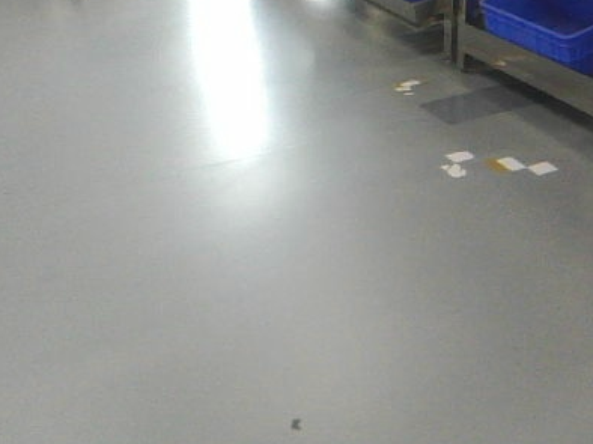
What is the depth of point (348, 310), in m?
1.482
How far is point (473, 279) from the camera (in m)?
1.553
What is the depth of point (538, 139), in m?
2.130
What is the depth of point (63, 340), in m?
1.422
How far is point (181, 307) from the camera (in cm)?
148.5
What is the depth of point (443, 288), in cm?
154.5
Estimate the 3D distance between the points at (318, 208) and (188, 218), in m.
0.320
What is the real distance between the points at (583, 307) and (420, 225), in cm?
43.1
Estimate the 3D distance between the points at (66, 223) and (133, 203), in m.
0.168
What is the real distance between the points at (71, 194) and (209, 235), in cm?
46.4
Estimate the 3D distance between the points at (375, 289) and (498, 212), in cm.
42.3
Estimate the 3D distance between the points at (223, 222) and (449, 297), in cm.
59.9
